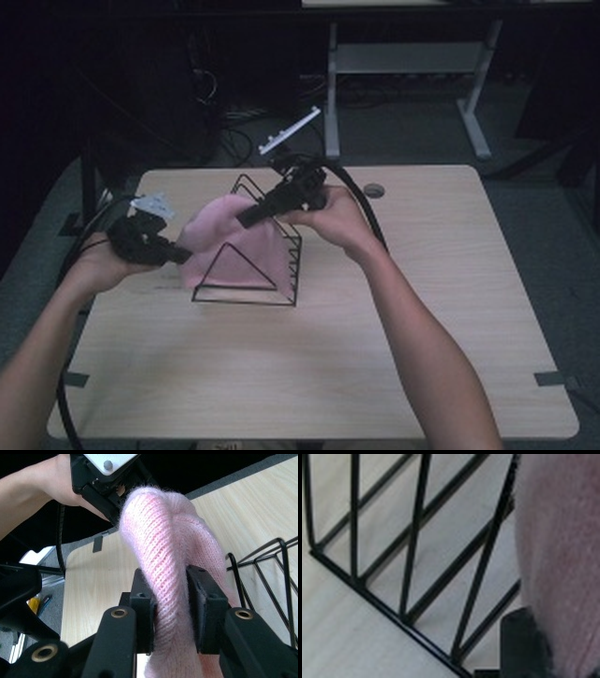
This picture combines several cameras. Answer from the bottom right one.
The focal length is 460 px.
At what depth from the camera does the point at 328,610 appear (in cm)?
24.4

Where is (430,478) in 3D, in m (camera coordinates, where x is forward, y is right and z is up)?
(0.266, -0.010, 0.047)

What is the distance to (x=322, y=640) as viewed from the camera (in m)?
0.239

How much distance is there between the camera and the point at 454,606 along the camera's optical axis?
0.235 meters

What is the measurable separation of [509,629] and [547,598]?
0.019 meters

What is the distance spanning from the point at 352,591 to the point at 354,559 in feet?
0.080

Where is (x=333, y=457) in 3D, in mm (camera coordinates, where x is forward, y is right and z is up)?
(281, -65, 60)

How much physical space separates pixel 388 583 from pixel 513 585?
6.5 centimetres

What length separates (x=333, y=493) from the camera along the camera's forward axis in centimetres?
27.2

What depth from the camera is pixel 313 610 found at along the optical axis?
0.246 meters

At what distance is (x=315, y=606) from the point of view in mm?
246

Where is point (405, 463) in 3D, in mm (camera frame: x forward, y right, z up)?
(272, -24, 56)

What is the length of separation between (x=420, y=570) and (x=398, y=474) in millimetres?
59

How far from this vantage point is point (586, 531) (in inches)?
2.91

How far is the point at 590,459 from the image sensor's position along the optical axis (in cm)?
7.0

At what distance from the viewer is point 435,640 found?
23.0cm

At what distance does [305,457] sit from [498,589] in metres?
0.107

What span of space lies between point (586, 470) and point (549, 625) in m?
0.030
